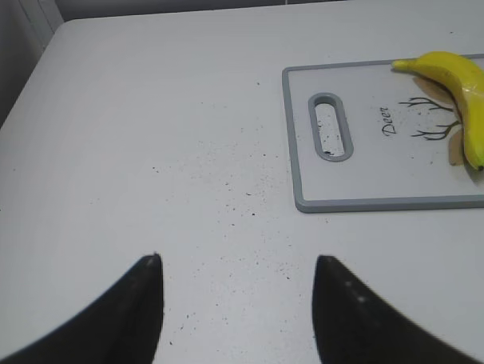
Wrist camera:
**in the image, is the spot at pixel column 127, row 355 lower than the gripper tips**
yes

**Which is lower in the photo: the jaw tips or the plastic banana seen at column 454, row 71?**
the jaw tips

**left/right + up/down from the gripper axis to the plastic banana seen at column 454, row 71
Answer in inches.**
right by 9.7 in; up by 1.2 in

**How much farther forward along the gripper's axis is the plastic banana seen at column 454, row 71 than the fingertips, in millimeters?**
356 mm

